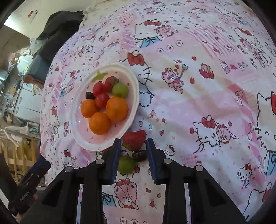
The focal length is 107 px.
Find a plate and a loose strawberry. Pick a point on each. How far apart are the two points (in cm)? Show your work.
Plate: pixel (76, 124), depth ~ 24.2 cm
Loose strawberry: pixel (134, 139), depth ~ 15.2 cm
Difference across the image ~ 14.8 cm
Depth difference = 24.2 - 15.2 = 9.0 cm
Distance = sqrt(difference across the image**2 + depth difference**2) = sqrt(14.8**2 + 9.0**2) = 17.3 cm
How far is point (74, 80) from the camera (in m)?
0.294
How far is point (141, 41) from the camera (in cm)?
21.5
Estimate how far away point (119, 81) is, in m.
0.224
